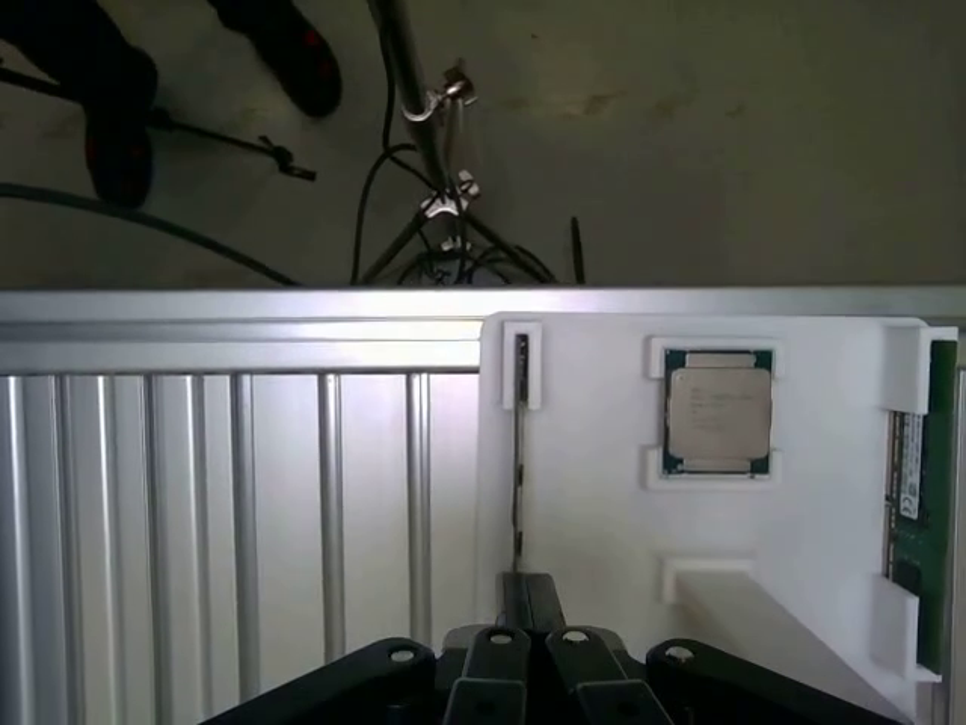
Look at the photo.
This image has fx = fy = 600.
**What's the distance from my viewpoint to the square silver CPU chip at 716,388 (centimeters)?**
The depth is 24.3 cm.

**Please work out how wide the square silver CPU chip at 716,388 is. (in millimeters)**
Best guess: 43 mm.

